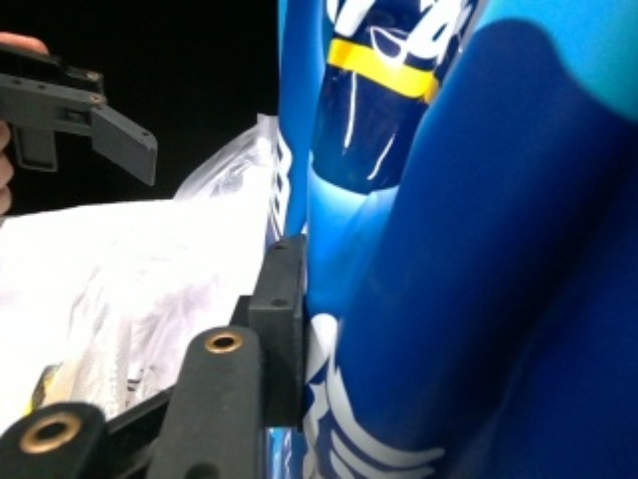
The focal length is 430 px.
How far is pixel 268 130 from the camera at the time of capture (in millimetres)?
263

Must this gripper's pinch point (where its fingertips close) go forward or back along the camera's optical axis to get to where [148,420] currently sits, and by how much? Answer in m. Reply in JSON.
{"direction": "back", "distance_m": 0.048}

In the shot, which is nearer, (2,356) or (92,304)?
(92,304)

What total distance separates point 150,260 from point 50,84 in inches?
4.03

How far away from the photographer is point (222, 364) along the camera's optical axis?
6.3 centimetres

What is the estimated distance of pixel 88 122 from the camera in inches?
8.39

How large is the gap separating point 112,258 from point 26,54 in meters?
0.113

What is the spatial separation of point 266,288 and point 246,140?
0.184m

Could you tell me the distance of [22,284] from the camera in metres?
0.294

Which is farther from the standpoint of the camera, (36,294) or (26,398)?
(36,294)

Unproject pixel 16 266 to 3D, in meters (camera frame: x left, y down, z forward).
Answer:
(0.212, 0.019, 0.307)

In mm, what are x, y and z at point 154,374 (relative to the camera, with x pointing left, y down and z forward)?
(83, 68, 221)

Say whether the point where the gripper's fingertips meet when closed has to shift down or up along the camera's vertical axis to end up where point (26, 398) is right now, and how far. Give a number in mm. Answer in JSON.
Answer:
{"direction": "down", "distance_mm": 77}

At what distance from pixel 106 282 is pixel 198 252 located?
4.3 centimetres

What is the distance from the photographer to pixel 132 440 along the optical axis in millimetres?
61

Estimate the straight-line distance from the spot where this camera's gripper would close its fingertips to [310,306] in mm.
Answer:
30

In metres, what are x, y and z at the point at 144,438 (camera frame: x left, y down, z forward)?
(0.025, 0.029, 0.063)

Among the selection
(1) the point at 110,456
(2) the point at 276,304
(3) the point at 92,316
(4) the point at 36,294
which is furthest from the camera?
(4) the point at 36,294

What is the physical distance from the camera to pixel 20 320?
0.891ft

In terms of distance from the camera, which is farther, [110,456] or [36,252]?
[36,252]

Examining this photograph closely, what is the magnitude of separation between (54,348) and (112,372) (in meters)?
0.139

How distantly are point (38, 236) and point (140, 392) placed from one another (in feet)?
0.629

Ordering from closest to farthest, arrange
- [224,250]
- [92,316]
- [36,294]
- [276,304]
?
1. [276,304]
2. [92,316]
3. [224,250]
4. [36,294]

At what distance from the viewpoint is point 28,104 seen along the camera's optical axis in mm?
204

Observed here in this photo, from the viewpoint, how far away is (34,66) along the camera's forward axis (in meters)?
0.214

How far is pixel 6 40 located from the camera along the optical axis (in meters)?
0.239

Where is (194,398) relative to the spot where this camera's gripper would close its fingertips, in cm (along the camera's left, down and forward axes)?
(2.7, 1.4, -5.6)
